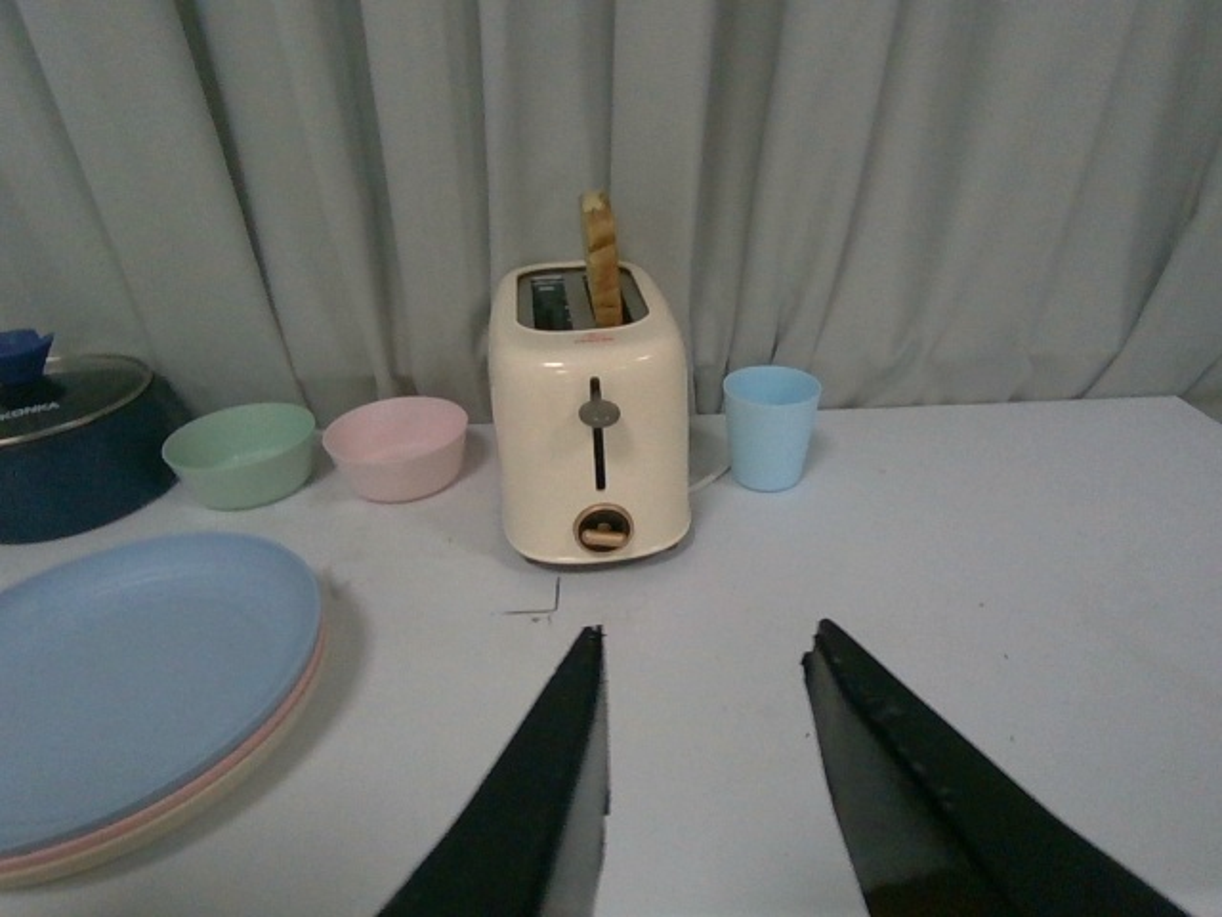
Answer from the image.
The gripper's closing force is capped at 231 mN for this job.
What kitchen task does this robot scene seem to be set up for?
Making toast
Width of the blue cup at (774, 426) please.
6.7 centimetres
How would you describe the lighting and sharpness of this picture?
The lighting is dim and the image is slightly soft and grainy.
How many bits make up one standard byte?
Eight
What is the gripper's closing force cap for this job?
231 mN
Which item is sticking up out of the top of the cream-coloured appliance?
A slice of bread
